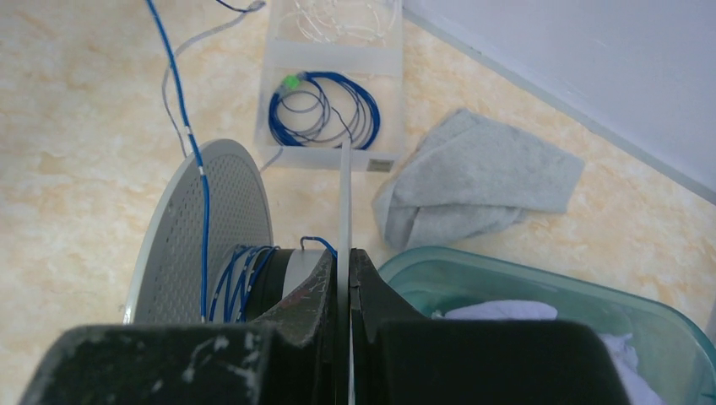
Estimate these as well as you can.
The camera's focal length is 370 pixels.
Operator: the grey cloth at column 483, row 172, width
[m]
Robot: Approximately 0.159 metres.
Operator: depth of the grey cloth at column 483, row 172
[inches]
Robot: Approximately 17.0 inches.
